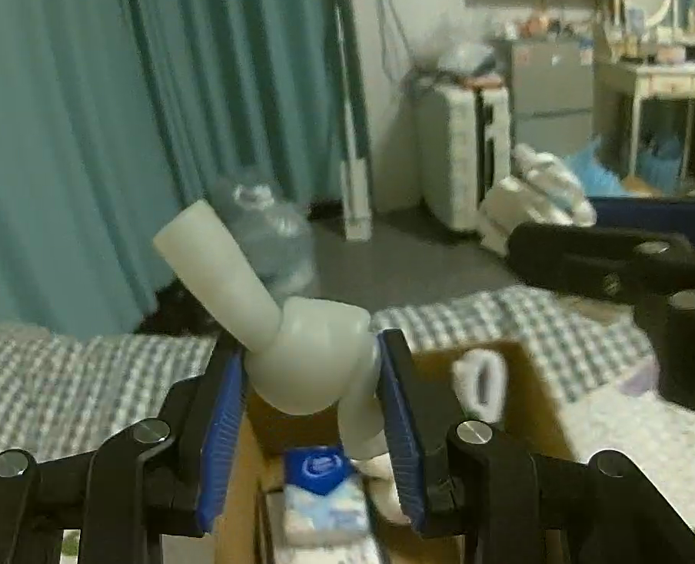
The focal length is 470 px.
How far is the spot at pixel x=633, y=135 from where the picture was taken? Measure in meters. approximately 1.701 m
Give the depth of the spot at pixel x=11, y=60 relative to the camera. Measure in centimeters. approximately 77.5 cm
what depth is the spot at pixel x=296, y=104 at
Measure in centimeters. approximately 191.4 cm
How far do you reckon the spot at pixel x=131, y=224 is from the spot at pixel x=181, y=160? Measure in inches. approximately 21.2 in
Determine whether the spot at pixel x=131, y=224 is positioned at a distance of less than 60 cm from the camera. nope
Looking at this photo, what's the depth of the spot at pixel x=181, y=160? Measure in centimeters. approximately 188.2 cm
